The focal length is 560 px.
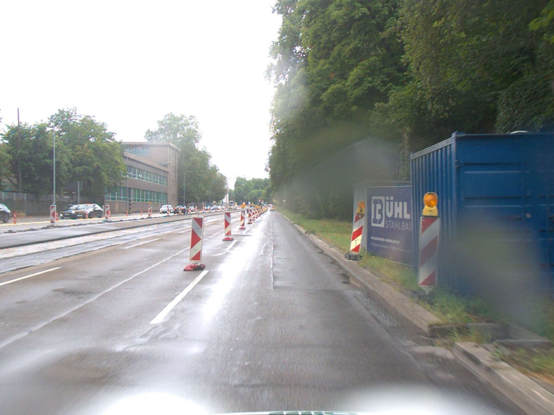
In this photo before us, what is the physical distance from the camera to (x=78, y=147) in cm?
7536

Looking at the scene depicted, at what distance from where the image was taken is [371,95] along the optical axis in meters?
27.7

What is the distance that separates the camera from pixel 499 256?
8.19 meters

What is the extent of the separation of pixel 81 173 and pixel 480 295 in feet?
236

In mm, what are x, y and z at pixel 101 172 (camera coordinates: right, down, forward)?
(-24271, -4593, 77934)

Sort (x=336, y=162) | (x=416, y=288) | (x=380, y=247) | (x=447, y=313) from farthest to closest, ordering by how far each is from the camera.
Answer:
(x=336, y=162)
(x=380, y=247)
(x=416, y=288)
(x=447, y=313)

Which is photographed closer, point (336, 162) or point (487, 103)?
point (487, 103)

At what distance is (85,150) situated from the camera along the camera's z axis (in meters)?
74.9

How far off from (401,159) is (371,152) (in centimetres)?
220

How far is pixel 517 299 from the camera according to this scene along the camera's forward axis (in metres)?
7.61

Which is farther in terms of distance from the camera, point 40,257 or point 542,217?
point 40,257

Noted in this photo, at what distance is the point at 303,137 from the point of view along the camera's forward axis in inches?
2210

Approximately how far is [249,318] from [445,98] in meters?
13.9

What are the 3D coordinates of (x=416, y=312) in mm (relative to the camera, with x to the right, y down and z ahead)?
(1952, 1400, 7830)

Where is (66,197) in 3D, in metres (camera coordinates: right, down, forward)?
(-27.36, -1.23, 73.20)

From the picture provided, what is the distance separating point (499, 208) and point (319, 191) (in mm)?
37043

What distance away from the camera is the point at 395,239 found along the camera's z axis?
545 inches

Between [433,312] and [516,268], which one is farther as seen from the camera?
[516,268]

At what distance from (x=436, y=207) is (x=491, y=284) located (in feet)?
5.78

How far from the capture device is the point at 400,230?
13.7 meters

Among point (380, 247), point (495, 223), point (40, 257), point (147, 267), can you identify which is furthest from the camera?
point (40, 257)

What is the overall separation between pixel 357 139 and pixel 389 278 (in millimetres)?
18082

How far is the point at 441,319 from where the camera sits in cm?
700
